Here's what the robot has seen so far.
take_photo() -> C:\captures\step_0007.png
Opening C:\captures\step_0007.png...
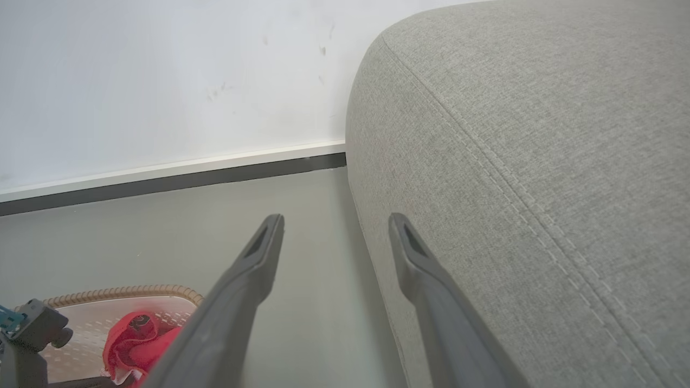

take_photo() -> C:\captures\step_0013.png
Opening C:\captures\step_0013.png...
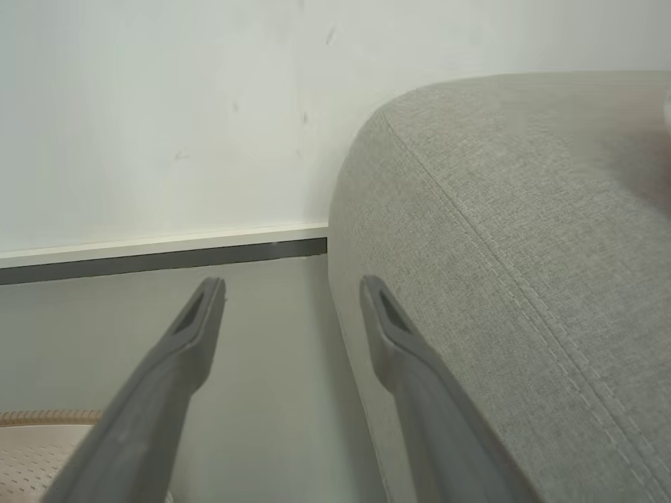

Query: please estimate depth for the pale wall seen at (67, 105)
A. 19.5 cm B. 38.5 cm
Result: B
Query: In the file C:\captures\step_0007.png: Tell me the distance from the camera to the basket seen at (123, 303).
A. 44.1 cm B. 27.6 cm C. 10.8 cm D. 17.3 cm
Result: B
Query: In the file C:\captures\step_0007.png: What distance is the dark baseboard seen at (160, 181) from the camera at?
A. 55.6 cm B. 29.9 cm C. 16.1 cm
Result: A
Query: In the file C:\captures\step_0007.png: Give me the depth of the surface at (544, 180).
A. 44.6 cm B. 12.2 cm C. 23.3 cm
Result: B
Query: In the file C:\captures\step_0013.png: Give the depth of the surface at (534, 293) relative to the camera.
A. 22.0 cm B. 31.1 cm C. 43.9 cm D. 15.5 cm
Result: D
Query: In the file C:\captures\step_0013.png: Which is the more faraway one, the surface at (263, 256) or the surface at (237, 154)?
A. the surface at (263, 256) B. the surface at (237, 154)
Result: A
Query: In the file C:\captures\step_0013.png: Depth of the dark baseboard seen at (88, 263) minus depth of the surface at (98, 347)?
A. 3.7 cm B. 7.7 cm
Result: B
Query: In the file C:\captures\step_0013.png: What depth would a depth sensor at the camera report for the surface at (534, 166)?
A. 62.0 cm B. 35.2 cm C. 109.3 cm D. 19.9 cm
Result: D
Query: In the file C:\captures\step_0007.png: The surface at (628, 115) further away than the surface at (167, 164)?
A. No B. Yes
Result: A
